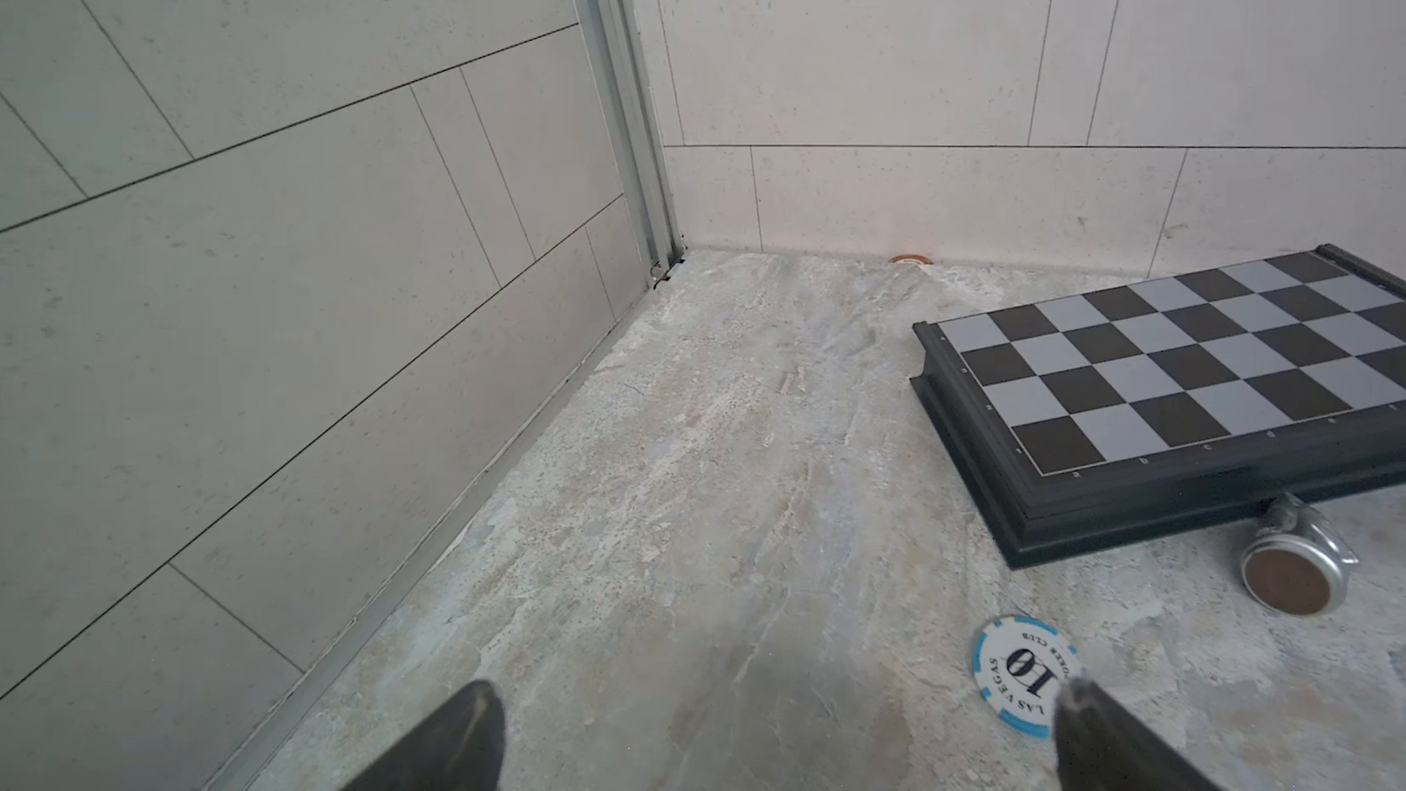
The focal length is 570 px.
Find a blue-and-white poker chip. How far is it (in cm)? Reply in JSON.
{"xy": [1021, 652], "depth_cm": 21.4}
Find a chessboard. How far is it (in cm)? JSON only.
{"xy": [1129, 410], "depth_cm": 25.0}
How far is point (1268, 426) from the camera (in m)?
0.237
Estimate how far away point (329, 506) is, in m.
0.299
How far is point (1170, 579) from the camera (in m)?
0.231
